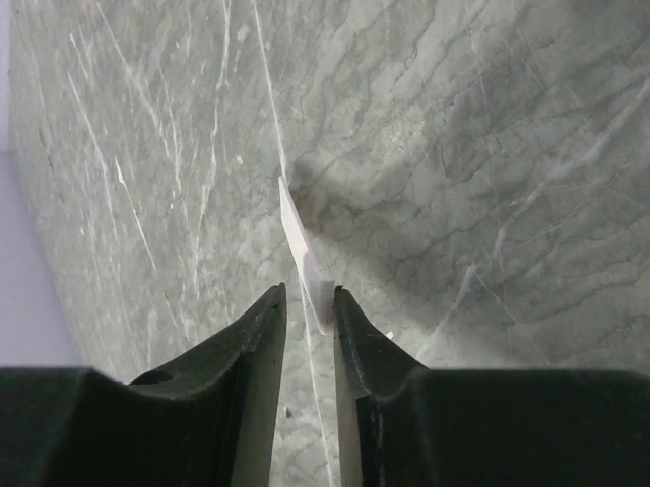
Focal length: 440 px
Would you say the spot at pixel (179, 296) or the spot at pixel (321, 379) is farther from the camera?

The spot at pixel (179, 296)

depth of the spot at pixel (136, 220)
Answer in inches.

About 13.3 in

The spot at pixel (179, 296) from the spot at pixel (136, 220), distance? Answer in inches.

About 3.0 in

